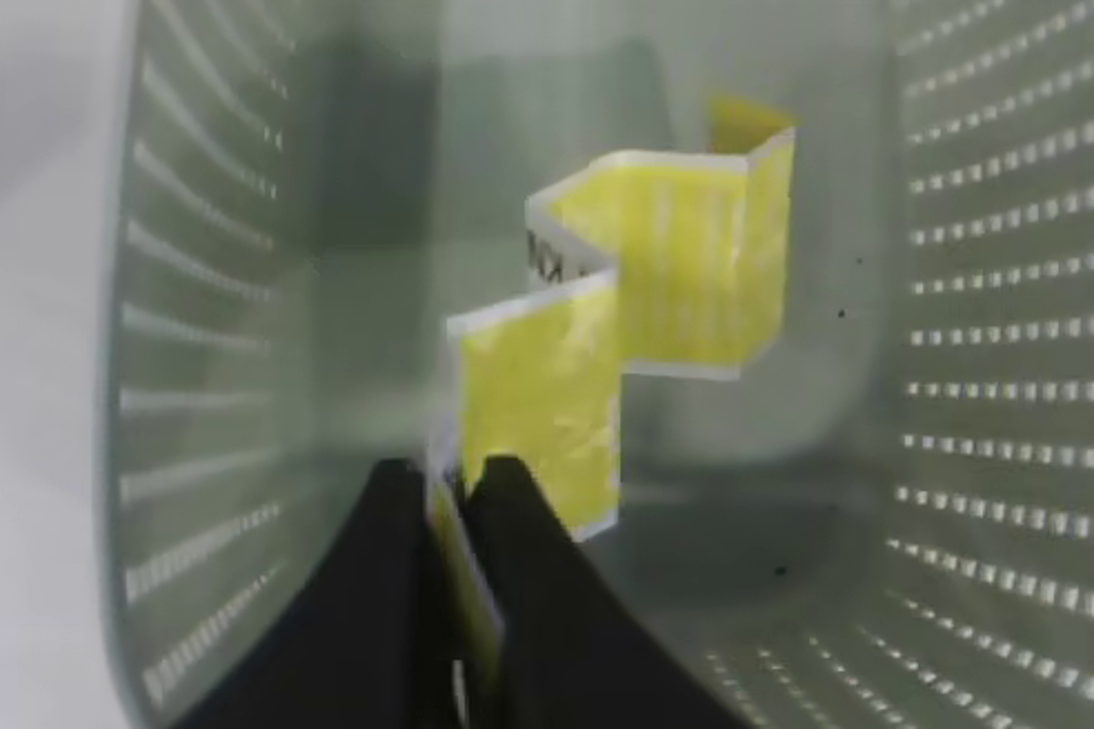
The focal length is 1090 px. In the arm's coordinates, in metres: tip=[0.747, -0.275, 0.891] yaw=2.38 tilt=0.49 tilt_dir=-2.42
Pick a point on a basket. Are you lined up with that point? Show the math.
Basket: pixel (981, 214)
Spot straight below the gripper: (409, 421)
Error right in the image ≈ 0.125 m
Error up in the image ≈ 0.042 m
Image right, in the arm's axes = (cos(yaw), sin(yaw)) = (cos(2.38), sin(2.38)) = (-0.724, 0.690)
Image up, in the arm's axes = (-sin(yaw), cos(yaw)) = (-0.690, -0.724)
Move = error right × image right + error up × image up = 0.125 × (-0.724, 0.690) + 0.042 × (-0.690, -0.724) = (-0.119, 0.056) m
Goal = tip + move = (0.747, -0.275) + (-0.119, 0.056) = (0.628, -0.219) m
Length of the move = √((-0.119)² + 0.056²) = 0.132 m
Lined up (within 0.02 m)? 0.132 ≥ 0.02, so no
